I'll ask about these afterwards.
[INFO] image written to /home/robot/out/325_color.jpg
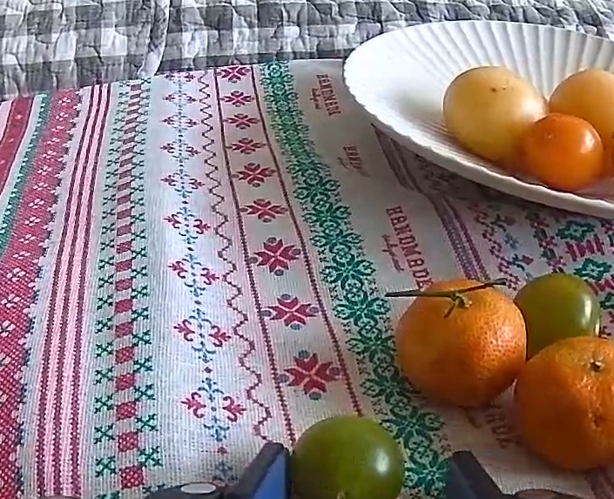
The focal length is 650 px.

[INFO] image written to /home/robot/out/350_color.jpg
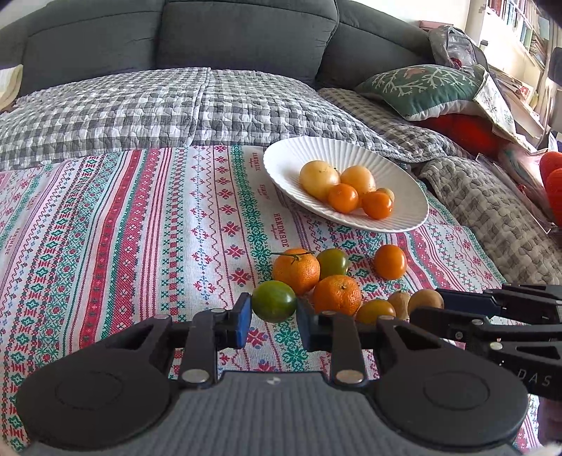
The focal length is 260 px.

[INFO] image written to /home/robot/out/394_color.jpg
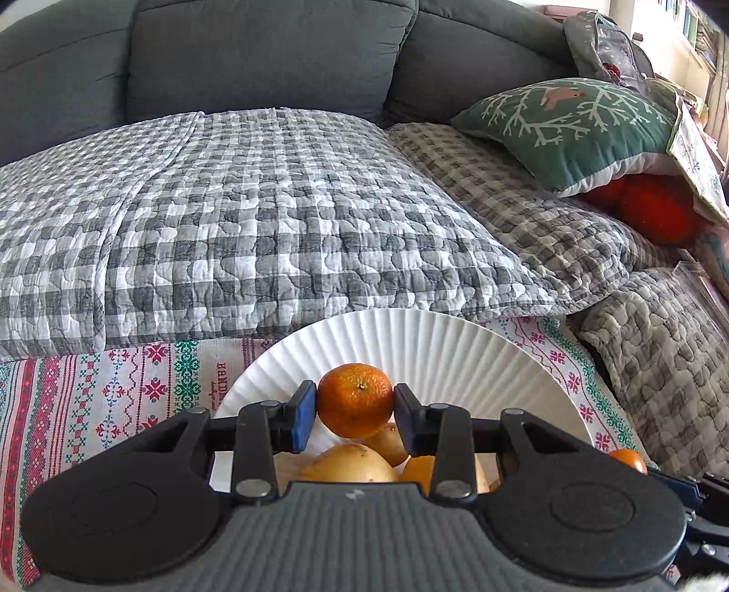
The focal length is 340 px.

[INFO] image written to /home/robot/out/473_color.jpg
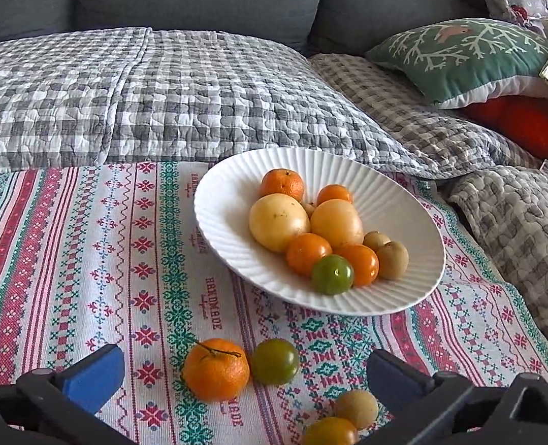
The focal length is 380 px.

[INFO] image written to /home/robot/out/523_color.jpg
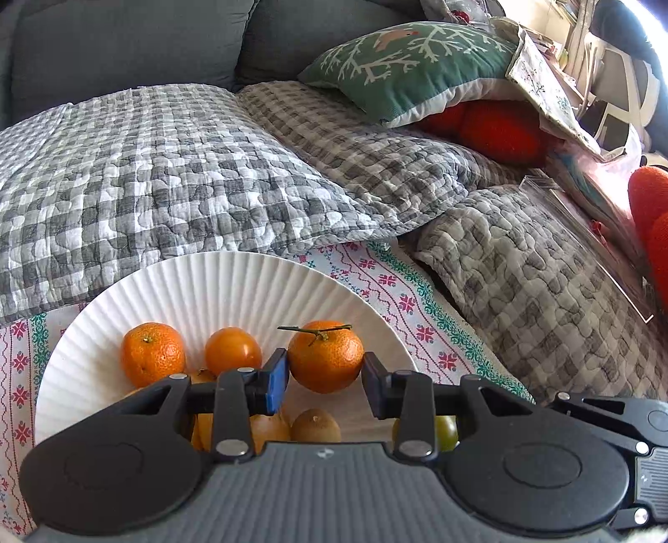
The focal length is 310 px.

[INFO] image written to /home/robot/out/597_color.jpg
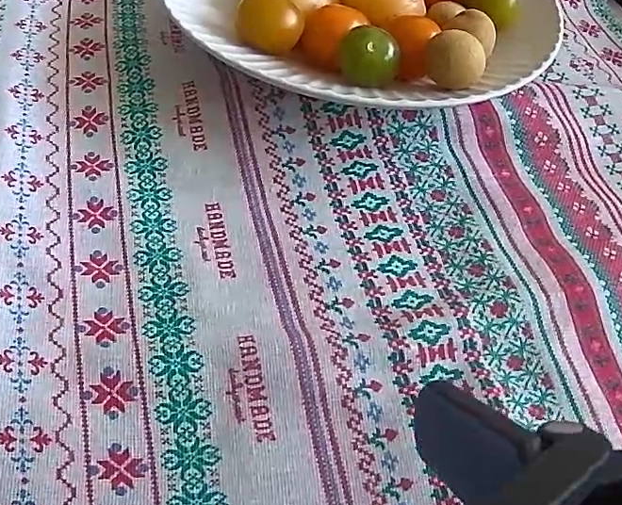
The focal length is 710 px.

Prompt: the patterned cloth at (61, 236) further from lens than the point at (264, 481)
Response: Yes.

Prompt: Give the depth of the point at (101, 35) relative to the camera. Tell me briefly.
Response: I'd estimate 0.352m.

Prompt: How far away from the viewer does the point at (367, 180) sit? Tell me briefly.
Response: Roughly 0.308m.

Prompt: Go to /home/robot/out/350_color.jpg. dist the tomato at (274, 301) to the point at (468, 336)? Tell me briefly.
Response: Approximately 0.115m.

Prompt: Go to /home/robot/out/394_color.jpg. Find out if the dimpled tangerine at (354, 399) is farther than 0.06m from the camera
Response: Yes.

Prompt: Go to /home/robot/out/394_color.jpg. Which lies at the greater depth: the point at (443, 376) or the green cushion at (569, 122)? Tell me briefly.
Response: My answer is the green cushion at (569, 122).

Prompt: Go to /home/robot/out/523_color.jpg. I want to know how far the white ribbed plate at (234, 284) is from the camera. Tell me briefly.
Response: About 0.194m from the camera.

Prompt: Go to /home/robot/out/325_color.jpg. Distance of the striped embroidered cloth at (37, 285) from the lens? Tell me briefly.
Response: Depth: 0.218m.

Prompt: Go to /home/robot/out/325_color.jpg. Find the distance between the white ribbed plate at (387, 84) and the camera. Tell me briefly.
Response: It's 0.299m away.

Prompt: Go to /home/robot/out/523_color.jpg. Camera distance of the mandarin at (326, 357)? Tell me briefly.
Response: Approximately 0.136m.

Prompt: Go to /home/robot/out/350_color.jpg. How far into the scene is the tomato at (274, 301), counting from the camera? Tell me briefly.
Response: Depth: 0.146m.

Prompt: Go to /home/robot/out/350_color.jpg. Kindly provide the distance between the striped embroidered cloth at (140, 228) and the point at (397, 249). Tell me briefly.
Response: About 0.248m, straight-line.

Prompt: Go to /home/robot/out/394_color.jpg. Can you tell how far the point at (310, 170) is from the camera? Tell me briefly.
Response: About 0.321m from the camera.

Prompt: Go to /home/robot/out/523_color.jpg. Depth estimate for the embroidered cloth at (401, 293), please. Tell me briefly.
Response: Roughly 0.248m from the viewpoint.

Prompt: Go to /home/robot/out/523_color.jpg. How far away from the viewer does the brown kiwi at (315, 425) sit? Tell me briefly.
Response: The brown kiwi at (315, 425) sits about 0.137m away.

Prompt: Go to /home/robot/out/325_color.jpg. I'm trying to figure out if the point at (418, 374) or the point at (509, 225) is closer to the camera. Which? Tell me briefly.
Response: Looks like the point at (418, 374).

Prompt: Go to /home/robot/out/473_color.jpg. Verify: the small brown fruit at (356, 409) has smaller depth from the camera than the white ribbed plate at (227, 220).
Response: Yes.

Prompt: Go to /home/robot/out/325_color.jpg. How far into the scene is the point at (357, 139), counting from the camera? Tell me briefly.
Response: The camera is 0.313m from the point at (357, 139).

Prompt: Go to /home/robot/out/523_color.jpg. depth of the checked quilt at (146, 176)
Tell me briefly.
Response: Estimated at 0.220m.

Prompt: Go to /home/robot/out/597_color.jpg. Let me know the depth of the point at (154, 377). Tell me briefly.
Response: Roughly 0.237m from the viewpoint.

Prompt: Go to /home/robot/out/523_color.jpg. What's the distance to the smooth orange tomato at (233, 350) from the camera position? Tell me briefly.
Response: Roughly 0.152m from the viewpoint.

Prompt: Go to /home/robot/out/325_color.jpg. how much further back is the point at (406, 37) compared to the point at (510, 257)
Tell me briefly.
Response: Roughly 0.104m.

